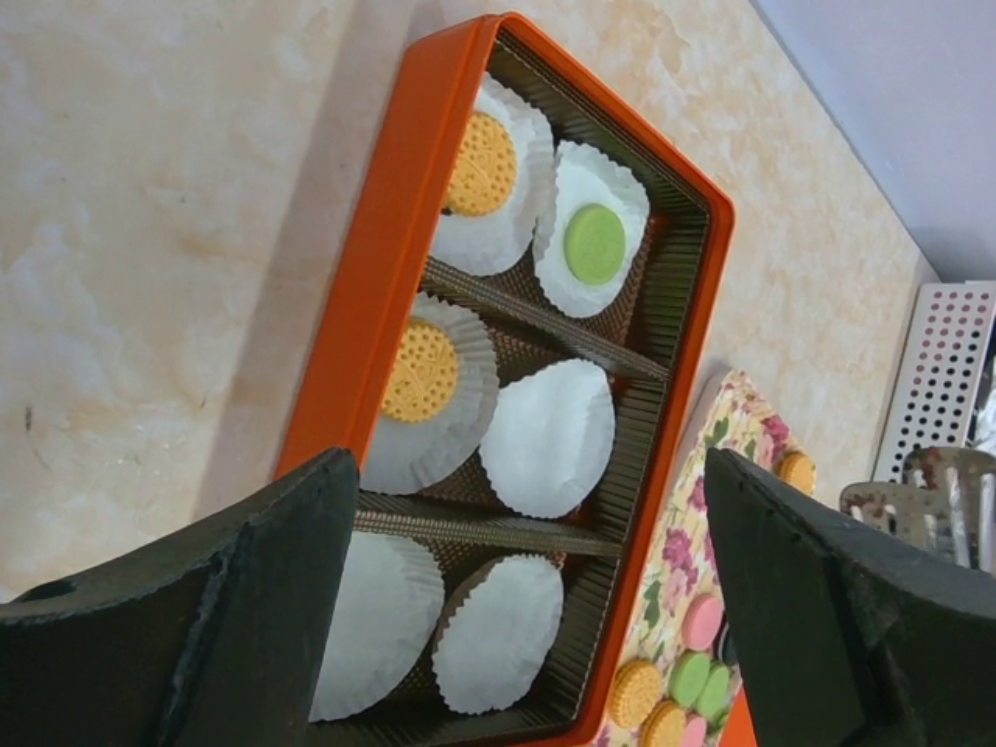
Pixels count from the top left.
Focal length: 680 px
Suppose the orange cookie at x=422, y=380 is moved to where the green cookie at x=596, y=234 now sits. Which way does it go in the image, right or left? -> Right
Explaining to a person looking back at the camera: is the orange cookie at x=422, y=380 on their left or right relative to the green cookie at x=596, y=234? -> Right
